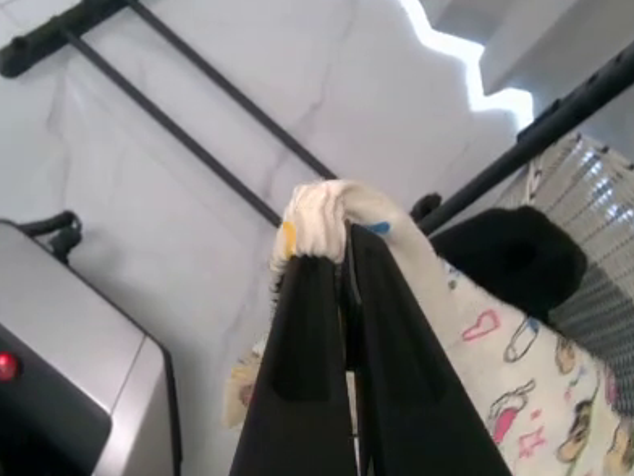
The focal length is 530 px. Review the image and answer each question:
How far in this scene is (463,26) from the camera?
1192 mm

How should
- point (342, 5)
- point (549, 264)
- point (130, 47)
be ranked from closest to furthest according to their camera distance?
point (549, 264)
point (130, 47)
point (342, 5)

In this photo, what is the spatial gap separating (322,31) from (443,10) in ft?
0.89

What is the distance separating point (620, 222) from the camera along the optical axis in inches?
26.50

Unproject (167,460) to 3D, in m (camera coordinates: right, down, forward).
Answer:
(-0.168, 0.248, 0.566)

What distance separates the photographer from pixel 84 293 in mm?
585

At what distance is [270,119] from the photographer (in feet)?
3.38

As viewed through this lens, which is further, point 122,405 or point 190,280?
point 190,280

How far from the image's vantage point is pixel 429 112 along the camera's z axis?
1.16 metres

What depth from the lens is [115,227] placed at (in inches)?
34.47

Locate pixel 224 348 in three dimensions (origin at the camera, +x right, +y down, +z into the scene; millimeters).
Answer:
(-158, 185, 863)

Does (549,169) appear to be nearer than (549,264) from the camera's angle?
No

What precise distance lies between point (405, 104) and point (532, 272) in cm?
75.5

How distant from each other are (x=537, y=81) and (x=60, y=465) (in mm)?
1130

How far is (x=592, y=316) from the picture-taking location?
790mm

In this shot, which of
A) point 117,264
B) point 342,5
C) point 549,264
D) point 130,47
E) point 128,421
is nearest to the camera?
point 549,264

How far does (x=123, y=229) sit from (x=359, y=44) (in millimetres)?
655

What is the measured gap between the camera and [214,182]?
37.70 inches

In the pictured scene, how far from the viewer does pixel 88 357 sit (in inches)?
22.10

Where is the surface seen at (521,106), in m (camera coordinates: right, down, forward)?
(0.460, -0.298, 1.213)

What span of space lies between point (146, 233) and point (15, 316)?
1.144 feet

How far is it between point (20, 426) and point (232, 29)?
33.50 inches

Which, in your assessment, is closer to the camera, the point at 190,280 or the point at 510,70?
the point at 190,280
